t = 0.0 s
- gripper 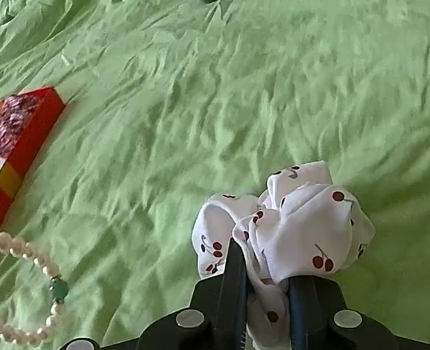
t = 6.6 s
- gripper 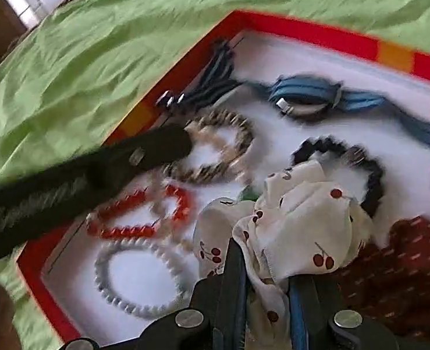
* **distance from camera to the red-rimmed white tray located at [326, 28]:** 23cm.
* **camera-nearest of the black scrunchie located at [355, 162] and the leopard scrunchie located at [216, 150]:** The black scrunchie.
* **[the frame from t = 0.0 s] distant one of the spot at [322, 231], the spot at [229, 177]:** The spot at [229, 177].
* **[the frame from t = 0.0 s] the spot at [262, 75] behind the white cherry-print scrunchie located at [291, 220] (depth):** 19cm.
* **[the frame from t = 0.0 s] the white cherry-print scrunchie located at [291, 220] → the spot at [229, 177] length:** 13cm.
